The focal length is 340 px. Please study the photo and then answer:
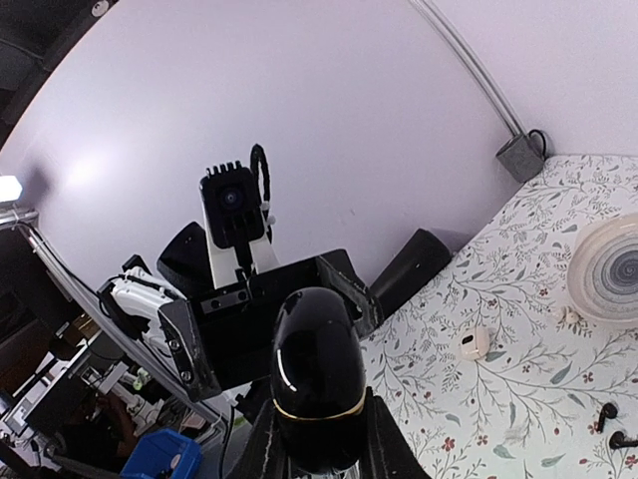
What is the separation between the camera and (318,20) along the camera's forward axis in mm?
621

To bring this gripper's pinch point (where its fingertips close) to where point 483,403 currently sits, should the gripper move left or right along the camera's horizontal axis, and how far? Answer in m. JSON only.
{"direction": "right", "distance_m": 0.203}

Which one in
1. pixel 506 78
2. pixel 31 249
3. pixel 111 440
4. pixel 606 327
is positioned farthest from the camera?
pixel 111 440

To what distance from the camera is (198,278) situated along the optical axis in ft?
0.934

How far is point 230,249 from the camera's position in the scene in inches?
9.29

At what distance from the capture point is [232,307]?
8.78 inches

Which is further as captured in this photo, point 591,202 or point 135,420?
point 135,420

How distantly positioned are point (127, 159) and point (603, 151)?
0.982 meters

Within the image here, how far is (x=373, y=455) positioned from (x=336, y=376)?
0.065 feet

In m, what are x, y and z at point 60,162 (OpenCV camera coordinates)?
(-0.597, -0.173, 0.610)

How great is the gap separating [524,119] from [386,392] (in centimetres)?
65.9

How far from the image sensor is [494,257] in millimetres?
567

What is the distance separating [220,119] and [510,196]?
2.277 ft

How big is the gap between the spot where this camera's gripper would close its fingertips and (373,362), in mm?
541

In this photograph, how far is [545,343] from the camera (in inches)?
13.85

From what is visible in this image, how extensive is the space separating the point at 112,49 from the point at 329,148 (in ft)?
1.783

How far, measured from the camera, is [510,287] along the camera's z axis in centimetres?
47.8

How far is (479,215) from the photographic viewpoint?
0.746m

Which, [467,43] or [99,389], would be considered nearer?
[467,43]

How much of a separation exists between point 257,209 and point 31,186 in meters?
0.770

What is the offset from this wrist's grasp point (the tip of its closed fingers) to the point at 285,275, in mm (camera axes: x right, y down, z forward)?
(-25, -26, 136)

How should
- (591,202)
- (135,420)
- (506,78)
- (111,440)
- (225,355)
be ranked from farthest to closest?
(111,440) → (135,420) → (506,78) → (591,202) → (225,355)

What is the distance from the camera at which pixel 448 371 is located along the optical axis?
1.470 feet

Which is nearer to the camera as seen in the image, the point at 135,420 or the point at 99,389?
the point at 99,389

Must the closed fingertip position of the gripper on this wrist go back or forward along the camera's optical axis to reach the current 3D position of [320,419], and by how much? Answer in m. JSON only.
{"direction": "back", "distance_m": 0.026}

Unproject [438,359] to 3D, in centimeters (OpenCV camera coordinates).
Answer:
(18.2, 18.9, 48.3)

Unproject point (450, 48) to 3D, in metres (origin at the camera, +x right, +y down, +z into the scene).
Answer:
(0.298, -0.434, 0.661)
